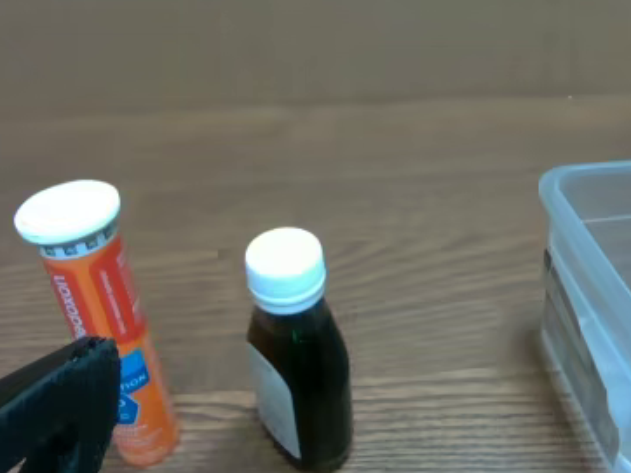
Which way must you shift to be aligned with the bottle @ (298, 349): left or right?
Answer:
Left.
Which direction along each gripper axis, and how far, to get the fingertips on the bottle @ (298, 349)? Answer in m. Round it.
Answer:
Left: 0.03 metres, down: 0.09 metres and forward: 0.10 metres.
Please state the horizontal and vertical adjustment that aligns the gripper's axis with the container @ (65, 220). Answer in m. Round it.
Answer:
Left: 0.11 metres and down: 0.03 metres.
